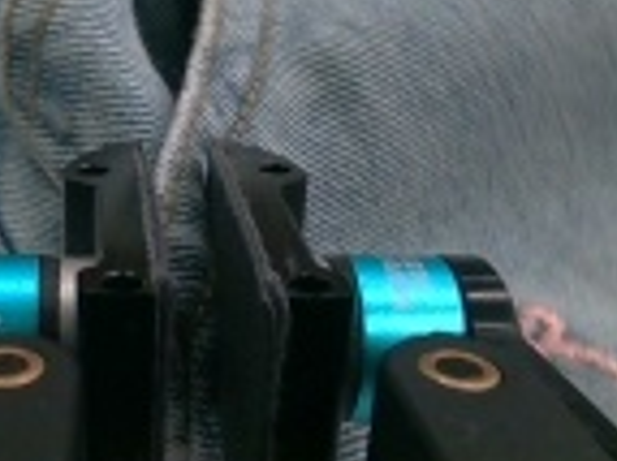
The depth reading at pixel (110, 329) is eight centimetres.
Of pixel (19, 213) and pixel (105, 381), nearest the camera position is pixel (105, 381).
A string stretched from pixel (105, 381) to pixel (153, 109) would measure six centimetres.
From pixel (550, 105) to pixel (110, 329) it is twelve centimetres.
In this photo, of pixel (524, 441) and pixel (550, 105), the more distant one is pixel (550, 105).
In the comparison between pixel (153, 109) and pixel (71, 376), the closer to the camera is pixel (71, 376).
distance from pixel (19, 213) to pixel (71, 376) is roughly eight centimetres
